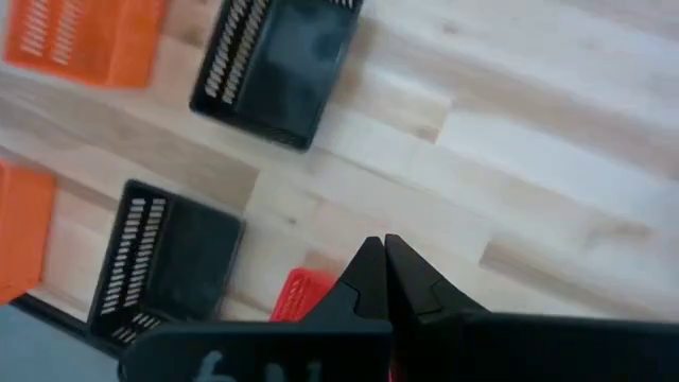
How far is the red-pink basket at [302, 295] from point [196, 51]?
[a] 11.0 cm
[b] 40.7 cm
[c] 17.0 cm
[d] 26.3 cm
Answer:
d
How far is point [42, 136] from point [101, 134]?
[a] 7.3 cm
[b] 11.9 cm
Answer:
a
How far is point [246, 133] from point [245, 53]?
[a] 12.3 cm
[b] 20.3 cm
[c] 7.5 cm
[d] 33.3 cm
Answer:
c
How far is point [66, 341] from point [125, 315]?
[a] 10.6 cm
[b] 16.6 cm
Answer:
a
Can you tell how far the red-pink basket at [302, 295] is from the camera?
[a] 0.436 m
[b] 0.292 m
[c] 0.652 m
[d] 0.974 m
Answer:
b
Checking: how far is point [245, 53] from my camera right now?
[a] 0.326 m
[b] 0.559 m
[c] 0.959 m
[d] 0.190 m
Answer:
a
